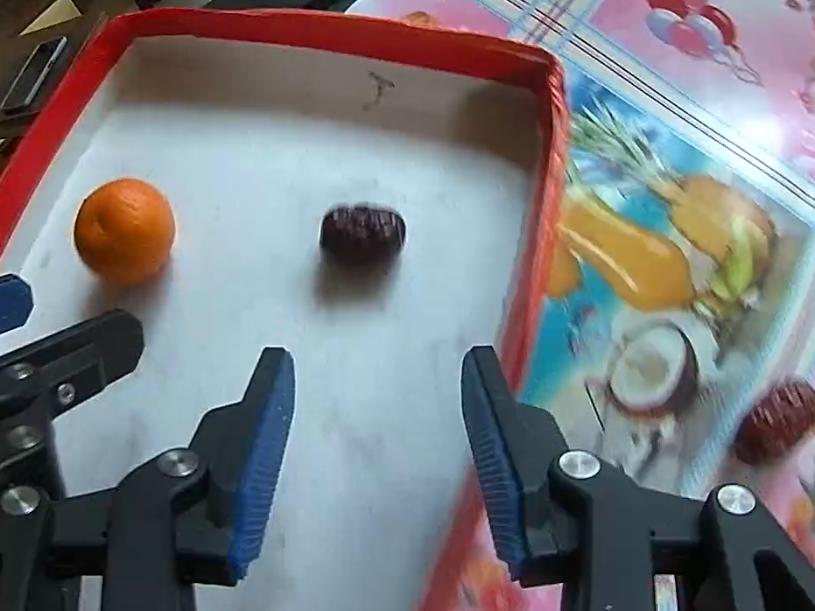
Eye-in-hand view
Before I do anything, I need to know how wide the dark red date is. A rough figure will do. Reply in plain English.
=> My estimate is 26 millimetres.
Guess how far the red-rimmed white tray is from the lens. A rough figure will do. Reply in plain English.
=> It's 142 millimetres away.
